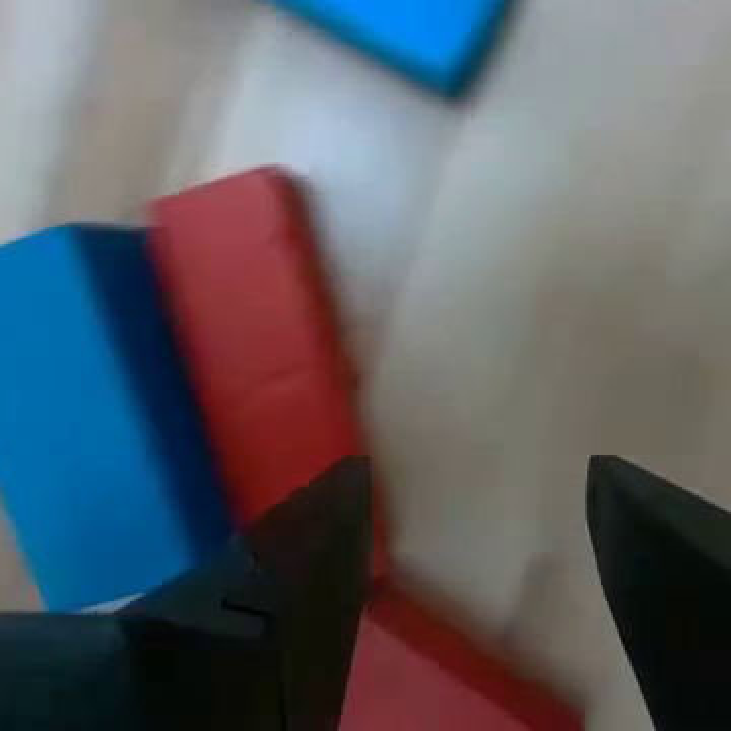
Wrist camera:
Moving sideways, through which edge could the blue block located at column 63, row 409 leave the frame only after the longer trip: left or right?
right

Shifting my gaze from the red block located at column 254, row 336 to the blue block located at column 63, row 409 in this shot, do my eyes move right or left?
left

Hooking the red block located at column 254, row 336 and towing it leftward across the picture would take it which way, toward the centre or away from the centre?
away from the centre

